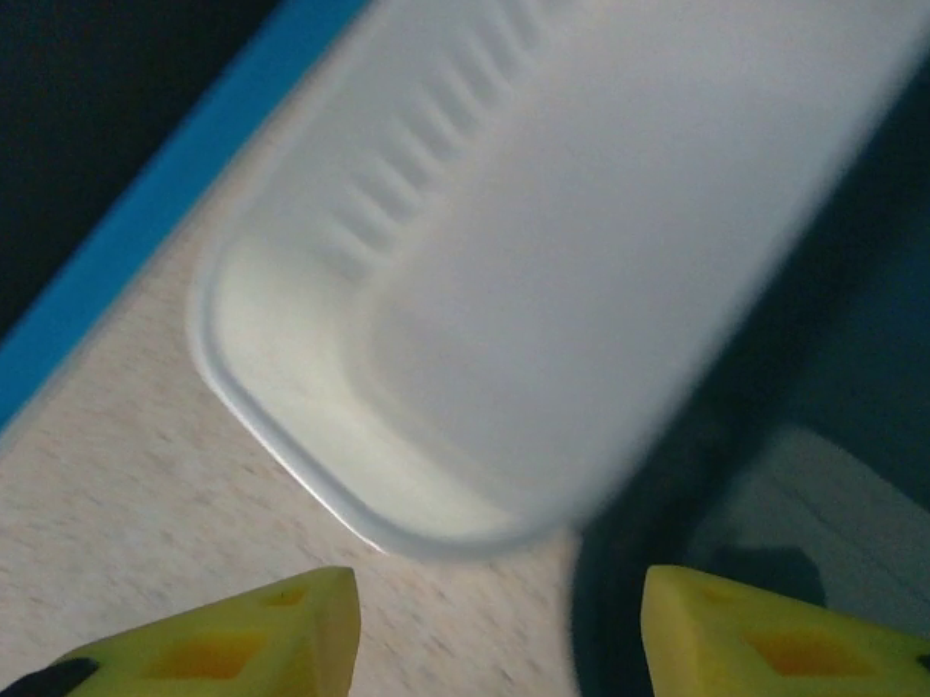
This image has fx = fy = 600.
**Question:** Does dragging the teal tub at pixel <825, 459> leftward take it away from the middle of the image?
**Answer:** no

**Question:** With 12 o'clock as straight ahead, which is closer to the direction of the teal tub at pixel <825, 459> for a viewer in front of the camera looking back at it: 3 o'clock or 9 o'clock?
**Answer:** 9 o'clock

